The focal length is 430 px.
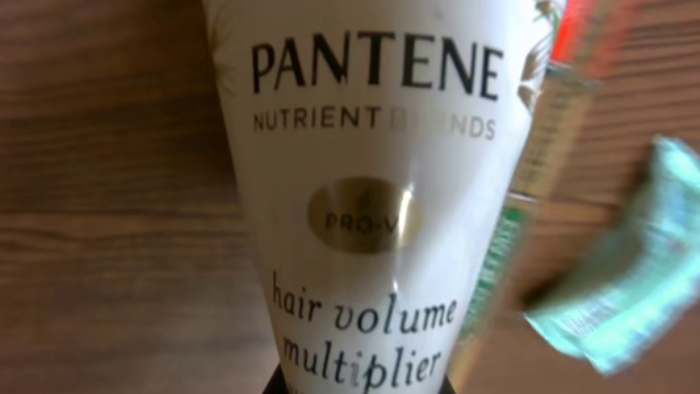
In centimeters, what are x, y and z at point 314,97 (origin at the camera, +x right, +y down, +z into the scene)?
(-0.3, -1.0, 4.2)

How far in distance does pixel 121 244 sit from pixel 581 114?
23.4 centimetres

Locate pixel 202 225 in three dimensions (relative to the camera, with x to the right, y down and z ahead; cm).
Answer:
(-6.9, 1.3, 20.0)

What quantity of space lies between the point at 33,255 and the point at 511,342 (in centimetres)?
25.9

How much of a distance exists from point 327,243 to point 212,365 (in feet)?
0.687

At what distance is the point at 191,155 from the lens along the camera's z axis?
19.0 centimetres

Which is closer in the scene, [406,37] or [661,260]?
[406,37]

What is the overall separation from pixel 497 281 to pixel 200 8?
201mm

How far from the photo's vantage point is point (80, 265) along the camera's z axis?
19.6cm

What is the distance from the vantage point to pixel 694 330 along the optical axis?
28.2 centimetres

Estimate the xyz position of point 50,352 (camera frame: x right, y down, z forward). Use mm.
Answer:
(-149, 77, 206)

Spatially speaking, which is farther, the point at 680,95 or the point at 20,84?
the point at 680,95

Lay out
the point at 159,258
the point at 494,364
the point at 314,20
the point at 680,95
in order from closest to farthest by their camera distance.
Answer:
the point at 314,20 < the point at 159,258 < the point at 680,95 < the point at 494,364

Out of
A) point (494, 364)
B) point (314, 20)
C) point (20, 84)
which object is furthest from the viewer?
point (494, 364)

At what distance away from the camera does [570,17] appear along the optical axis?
0.202m

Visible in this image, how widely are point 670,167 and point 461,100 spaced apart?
24.2 cm

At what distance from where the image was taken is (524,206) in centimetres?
22.8

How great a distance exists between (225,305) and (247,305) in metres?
0.011

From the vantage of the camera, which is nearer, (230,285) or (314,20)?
(314,20)

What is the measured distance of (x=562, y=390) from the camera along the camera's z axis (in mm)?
278

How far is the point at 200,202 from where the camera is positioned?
19.7 cm

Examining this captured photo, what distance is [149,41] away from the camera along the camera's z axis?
0.568ft

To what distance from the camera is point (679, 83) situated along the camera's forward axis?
0.222 metres
